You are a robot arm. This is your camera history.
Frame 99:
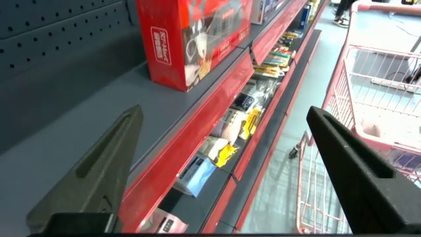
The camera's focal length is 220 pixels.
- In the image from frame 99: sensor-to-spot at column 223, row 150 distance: 74.8 centimetres
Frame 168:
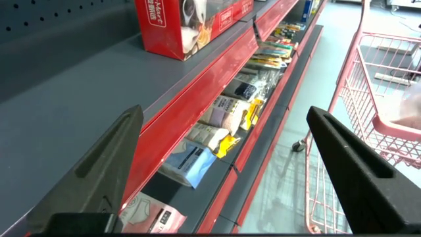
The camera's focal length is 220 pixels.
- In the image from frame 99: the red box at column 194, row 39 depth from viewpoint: 27.1 centimetres
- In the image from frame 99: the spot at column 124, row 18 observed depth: 52.6 centimetres
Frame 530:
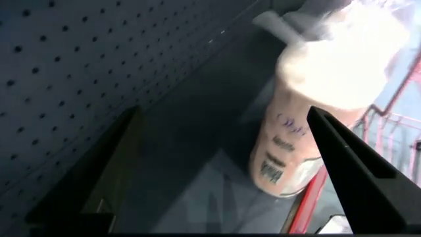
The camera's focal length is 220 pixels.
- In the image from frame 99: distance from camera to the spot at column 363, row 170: 8.3 centimetres
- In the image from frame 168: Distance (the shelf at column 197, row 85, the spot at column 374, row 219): 20.0 centimetres
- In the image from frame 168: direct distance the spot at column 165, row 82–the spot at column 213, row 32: 12.3 centimetres
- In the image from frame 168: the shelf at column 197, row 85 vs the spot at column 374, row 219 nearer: The spot at column 374, row 219
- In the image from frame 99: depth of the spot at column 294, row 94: 161.3 centimetres
